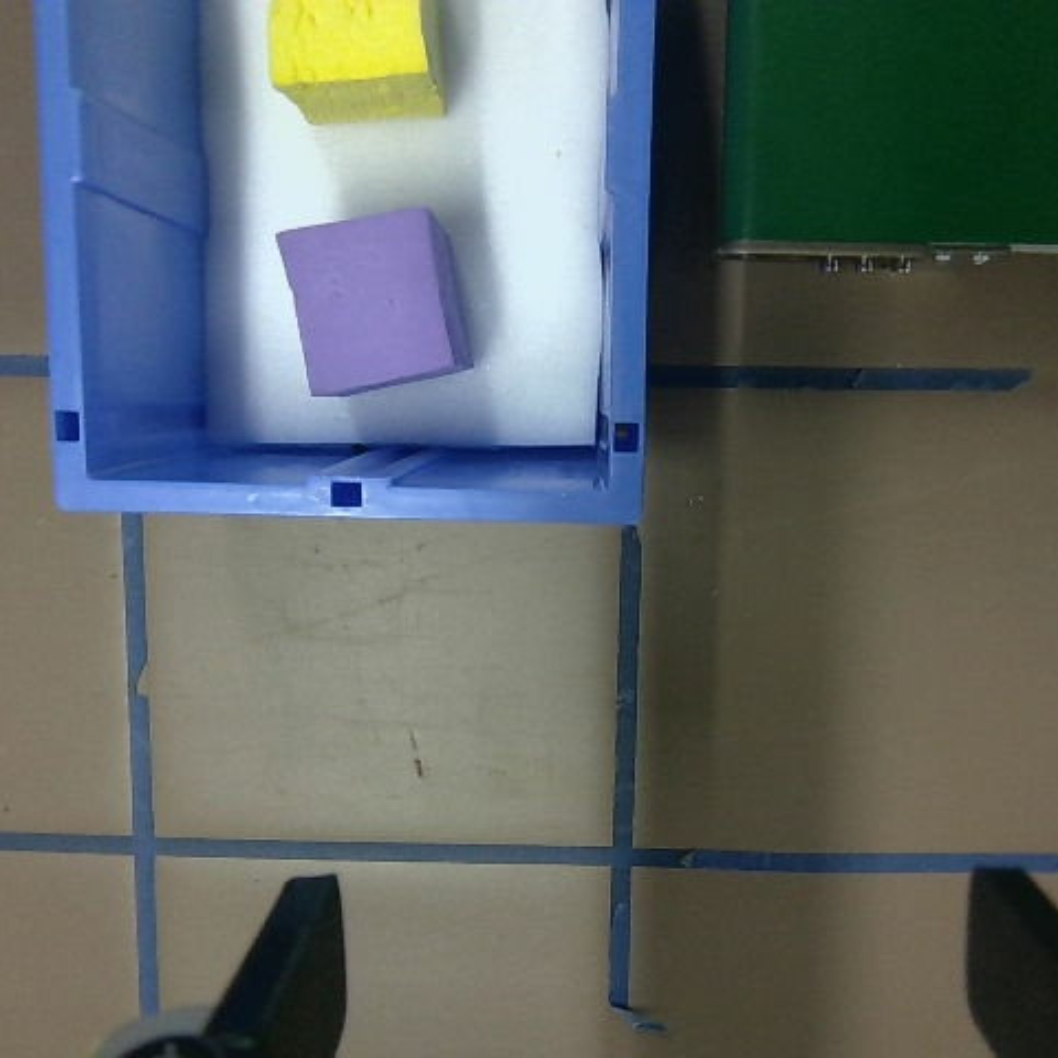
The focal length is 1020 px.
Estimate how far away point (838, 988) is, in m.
0.501
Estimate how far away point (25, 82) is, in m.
0.446
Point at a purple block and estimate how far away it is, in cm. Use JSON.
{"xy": [378, 336], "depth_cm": 37.6}
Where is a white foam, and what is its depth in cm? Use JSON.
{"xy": [505, 170], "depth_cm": 40.5}
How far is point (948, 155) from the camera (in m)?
0.359
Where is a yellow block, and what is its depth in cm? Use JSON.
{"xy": [349, 60], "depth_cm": 37.7}
